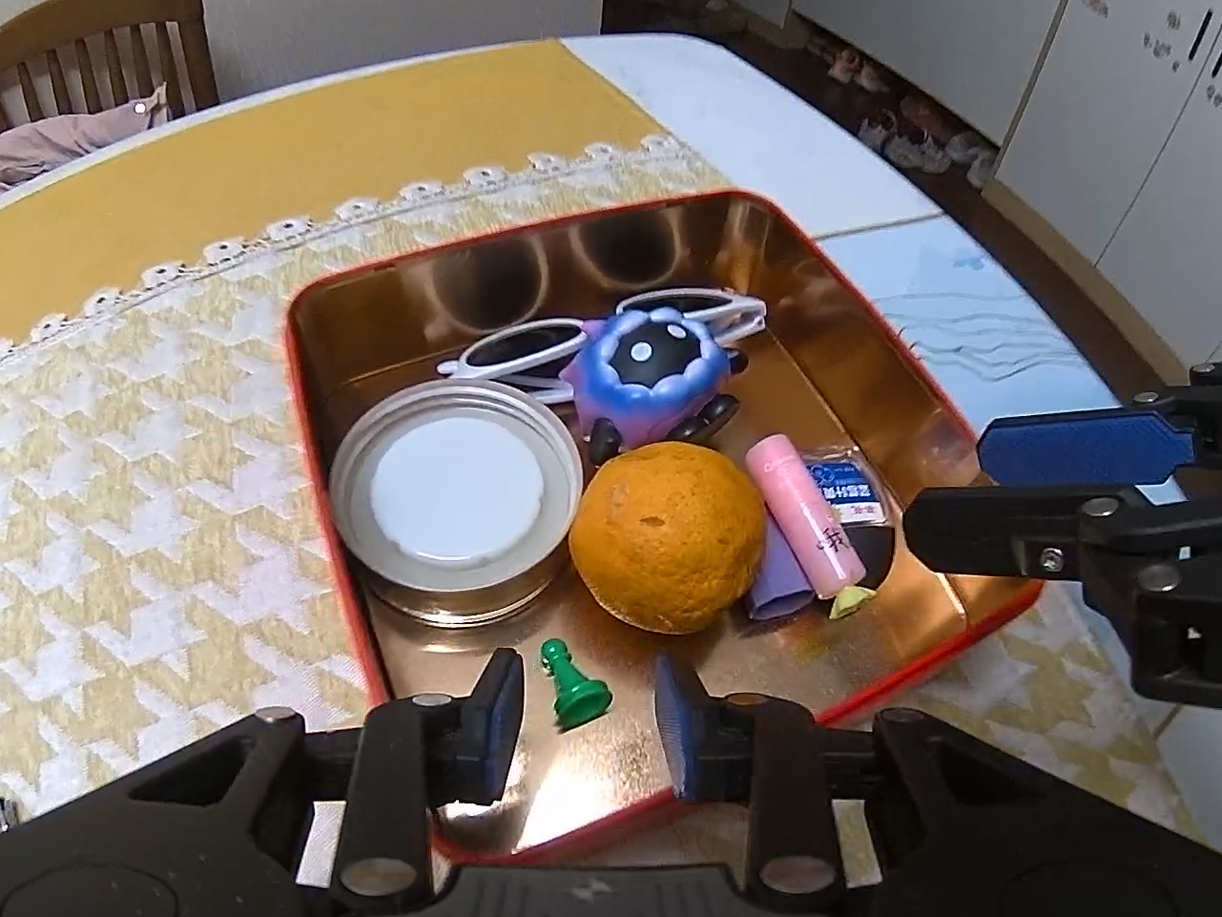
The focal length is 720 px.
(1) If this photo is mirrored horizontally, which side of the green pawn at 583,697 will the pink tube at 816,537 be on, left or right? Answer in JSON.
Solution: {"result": "left"}
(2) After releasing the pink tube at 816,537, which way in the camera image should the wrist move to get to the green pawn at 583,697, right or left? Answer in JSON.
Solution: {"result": "left"}
